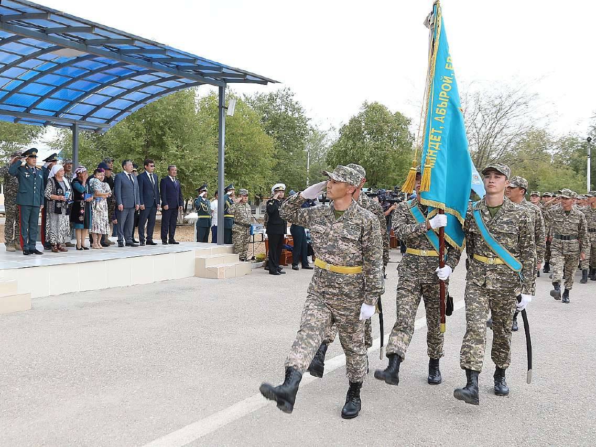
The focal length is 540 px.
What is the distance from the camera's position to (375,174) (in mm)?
34943

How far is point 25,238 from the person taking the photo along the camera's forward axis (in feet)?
34.0

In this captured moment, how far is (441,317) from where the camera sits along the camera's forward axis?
5.05 metres

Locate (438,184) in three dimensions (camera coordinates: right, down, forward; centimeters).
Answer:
(137, -38, 525)

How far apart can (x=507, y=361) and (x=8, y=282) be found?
7051 mm

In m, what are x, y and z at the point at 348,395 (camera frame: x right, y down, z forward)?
(0.41, 1.41, 4.40)

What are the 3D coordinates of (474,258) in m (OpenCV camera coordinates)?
(1.65, 0.32, 5.07)

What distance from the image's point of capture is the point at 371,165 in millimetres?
34529

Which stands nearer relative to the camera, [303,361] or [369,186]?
[303,361]

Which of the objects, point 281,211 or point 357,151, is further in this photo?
point 357,151

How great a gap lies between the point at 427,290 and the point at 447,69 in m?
2.30

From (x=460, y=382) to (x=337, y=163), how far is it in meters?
32.4

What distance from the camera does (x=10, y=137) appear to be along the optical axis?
80.6 feet

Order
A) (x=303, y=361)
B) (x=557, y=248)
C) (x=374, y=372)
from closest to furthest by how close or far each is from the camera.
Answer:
(x=303, y=361) < (x=374, y=372) < (x=557, y=248)

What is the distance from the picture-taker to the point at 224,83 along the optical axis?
1281 centimetres

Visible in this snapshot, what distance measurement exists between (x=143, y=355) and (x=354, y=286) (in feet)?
9.16

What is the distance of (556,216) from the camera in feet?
38.2

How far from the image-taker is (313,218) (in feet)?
14.8

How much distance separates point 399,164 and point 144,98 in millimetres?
23079

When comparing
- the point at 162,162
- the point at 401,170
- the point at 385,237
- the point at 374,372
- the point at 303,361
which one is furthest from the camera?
the point at 401,170

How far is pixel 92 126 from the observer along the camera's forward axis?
14533mm

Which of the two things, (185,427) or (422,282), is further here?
(422,282)

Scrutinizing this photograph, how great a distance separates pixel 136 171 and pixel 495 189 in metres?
9.77
